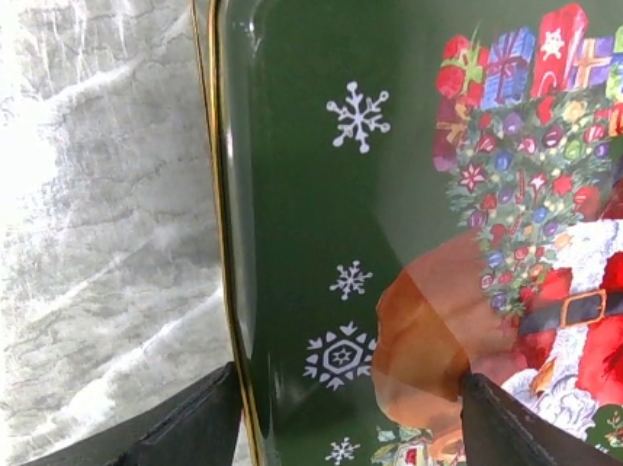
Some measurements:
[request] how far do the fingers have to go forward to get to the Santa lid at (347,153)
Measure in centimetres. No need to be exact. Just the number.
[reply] 1
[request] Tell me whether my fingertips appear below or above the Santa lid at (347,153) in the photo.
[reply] below
